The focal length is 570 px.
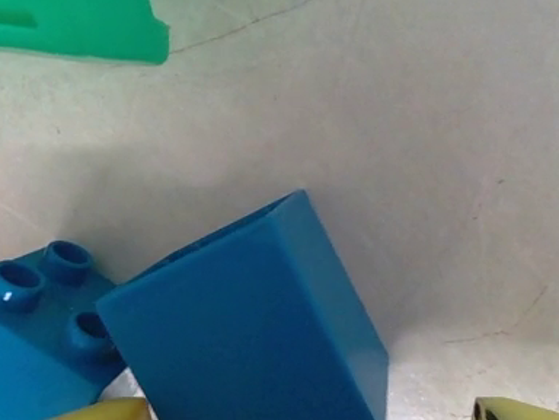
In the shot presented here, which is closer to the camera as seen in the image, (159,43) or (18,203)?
(159,43)

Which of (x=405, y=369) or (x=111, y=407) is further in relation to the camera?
(x=405, y=369)

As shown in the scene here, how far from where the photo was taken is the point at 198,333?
0.287 ft

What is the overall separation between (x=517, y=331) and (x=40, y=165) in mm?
102

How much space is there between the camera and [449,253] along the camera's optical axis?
10.8 centimetres

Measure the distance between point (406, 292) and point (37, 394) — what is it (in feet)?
0.225

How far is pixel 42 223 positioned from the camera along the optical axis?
12.4 cm

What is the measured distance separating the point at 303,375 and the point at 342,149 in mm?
44

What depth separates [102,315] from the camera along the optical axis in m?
0.090

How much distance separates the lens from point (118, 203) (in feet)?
0.393

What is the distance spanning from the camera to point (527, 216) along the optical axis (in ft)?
0.340

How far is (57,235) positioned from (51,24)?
0.185 ft

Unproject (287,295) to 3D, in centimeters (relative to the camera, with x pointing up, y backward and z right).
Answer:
(-1.3, -8.4, 0.1)

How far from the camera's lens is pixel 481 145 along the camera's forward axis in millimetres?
103

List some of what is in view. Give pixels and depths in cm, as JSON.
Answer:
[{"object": "blue brick", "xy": [251, 341], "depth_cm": 8.6}]

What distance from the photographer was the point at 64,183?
122 millimetres

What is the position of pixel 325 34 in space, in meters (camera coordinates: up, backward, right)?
(0.032, -0.106, 0.009)
